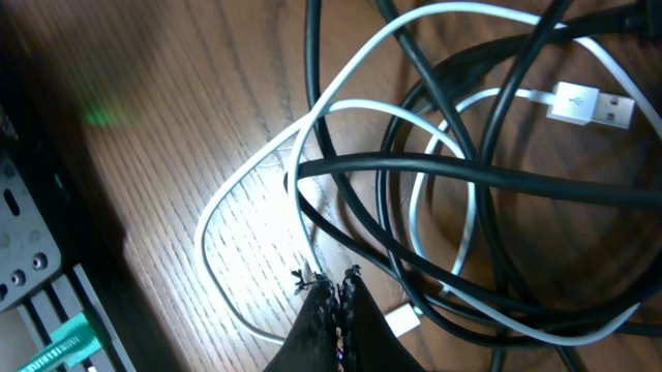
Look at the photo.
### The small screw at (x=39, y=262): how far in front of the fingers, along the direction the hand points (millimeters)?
65 mm

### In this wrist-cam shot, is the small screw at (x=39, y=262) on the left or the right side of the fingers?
left

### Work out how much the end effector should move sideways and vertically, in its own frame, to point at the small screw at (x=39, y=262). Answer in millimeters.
left 148 mm, then down 36 mm

